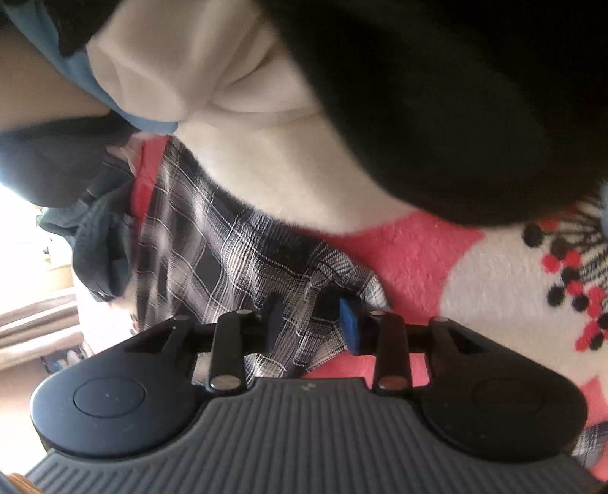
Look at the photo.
Find the distance between pixel (293,307) and the camera. Answer: 142 mm
Depth of pixel (322,340) from the viewer? Answer: 142 mm
What distance is pixel (176,279) from the camera at? Answer: 210 mm
Guess how far pixel (311,265) is from the lens. Answer: 138 mm
How much further away from here is pixel (314,314) than pixel (431,242)? Answer: 26 mm
From this vantage point, how far off is pixel (485,385)? Answer: 51 mm
